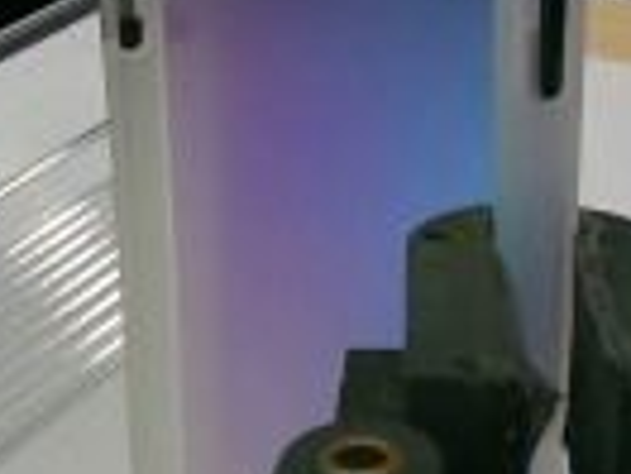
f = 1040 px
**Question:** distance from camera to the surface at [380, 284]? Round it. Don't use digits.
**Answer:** Thirteen centimetres

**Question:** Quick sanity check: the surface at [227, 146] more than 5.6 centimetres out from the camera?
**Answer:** Yep

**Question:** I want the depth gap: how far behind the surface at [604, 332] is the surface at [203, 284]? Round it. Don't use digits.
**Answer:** Five centimetres

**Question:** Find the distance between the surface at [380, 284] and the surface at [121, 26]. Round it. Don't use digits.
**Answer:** Four centimetres

